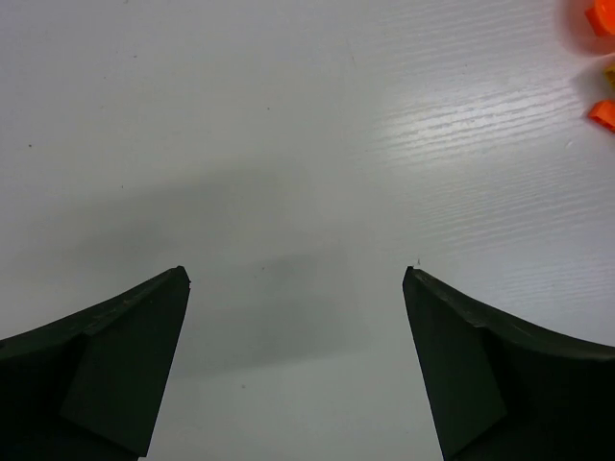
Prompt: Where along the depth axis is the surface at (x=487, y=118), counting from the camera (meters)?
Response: 0.222 meters

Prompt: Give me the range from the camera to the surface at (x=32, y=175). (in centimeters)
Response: 24.4 centimeters

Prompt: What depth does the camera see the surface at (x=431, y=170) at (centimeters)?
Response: 22.9 centimeters

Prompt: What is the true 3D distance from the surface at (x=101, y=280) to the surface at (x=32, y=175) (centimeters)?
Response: 8.2 centimeters

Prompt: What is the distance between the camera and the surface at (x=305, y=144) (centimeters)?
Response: 23.1 centimeters

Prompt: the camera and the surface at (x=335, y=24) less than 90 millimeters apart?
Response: no

